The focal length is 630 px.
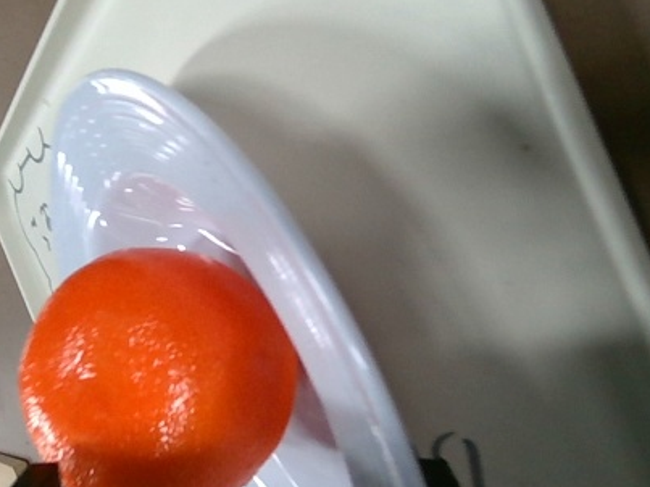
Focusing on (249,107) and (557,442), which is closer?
(557,442)

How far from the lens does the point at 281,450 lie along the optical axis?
0.723 feet

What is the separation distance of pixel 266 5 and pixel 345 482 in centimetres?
14.2

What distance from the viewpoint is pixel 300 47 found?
0.161 m

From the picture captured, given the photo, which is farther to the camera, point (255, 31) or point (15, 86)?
point (15, 86)

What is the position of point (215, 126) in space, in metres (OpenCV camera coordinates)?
(-0.023, -0.025, 0.130)

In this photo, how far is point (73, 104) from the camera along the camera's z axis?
18.7cm

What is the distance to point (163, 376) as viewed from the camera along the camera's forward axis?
0.144 m

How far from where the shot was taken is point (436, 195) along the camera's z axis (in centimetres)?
14.4

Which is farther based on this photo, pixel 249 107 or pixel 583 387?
pixel 249 107

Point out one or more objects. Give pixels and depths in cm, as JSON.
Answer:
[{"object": "plate", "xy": [247, 200], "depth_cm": 12.1}, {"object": "orange", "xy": [157, 378], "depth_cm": 14.4}]

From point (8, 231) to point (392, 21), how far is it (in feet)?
1.132

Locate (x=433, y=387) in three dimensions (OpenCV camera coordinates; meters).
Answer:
(0.028, 0.038, 0.165)

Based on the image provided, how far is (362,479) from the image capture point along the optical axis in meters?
0.118

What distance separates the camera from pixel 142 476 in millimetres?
147

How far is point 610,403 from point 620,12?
2.93 inches

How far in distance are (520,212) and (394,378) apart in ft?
0.215

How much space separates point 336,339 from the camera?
11.0 centimetres
